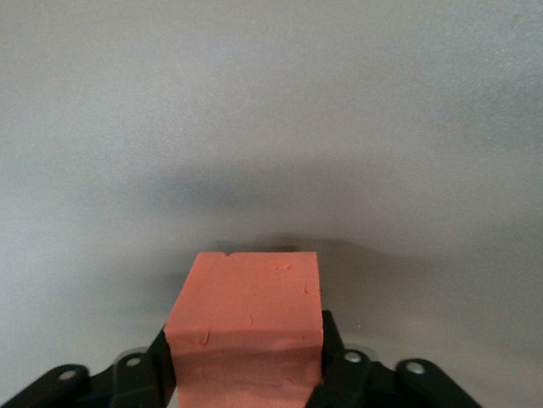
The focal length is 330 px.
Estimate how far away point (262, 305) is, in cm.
14.1
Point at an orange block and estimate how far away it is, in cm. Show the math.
Pixel: (243, 327)
Endpoints: (165, 330), (321, 330)
Size in pixels = 321 − 165 = 156 px
Physical size ≈ 6.0 cm
Depth = focal length × physical size ÷ size in pixels = 330 × 6.0 ÷ 156 = 12.7 cm
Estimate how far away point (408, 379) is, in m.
0.10
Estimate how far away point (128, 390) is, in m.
0.09
